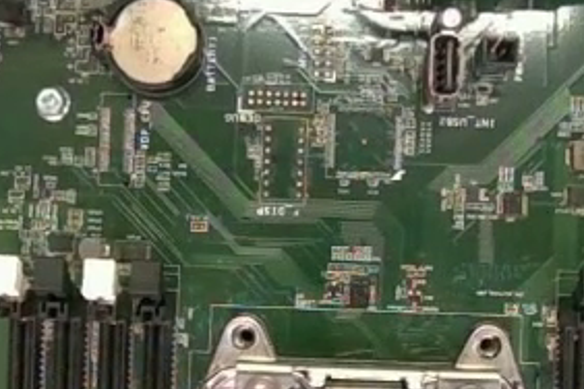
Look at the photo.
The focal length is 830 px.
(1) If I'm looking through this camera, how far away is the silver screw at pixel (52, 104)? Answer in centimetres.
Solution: about 18.8 cm
